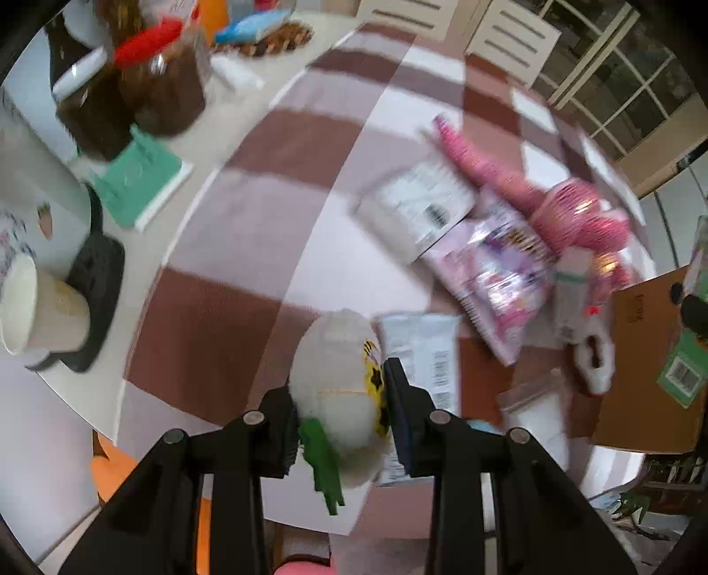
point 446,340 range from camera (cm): 19.8
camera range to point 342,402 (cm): 8.1
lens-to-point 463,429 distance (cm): 7.1
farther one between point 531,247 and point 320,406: point 531,247
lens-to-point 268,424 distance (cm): 7.7
